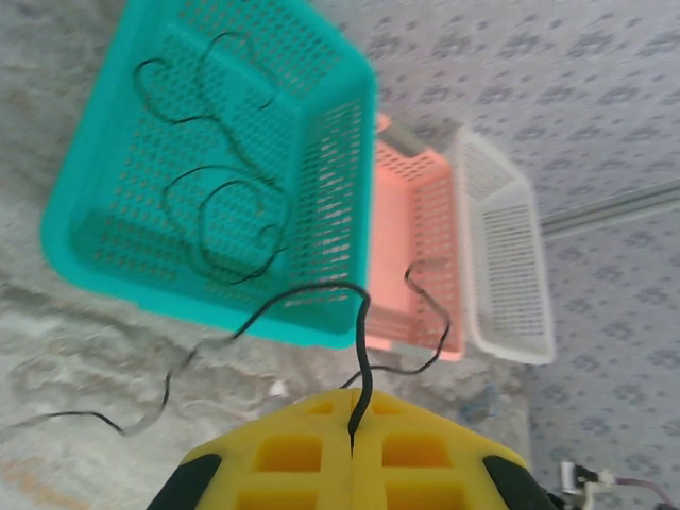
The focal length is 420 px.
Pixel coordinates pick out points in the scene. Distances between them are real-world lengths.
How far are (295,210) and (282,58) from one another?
178 millimetres

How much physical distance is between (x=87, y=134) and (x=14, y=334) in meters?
0.156

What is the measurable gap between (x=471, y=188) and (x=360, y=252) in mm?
451

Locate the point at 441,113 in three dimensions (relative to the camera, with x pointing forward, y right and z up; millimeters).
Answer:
(656, 152, 225)

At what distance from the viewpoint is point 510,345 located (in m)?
0.695

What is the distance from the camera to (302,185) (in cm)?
50.0

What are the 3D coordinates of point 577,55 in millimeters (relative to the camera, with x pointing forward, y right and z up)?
(539, 304, 261)

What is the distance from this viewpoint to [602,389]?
78.0cm

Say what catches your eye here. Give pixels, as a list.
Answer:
- black cable [320, 288]

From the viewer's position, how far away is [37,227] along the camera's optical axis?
0.318 metres

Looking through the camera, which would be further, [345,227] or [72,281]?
[345,227]

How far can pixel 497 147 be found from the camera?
723mm

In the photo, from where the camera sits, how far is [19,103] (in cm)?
32.9

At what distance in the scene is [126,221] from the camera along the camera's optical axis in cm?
36.2

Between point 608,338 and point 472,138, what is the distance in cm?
48.1

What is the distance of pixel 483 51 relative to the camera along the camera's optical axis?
544 mm

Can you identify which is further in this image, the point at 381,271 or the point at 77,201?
the point at 381,271

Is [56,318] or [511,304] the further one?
[511,304]
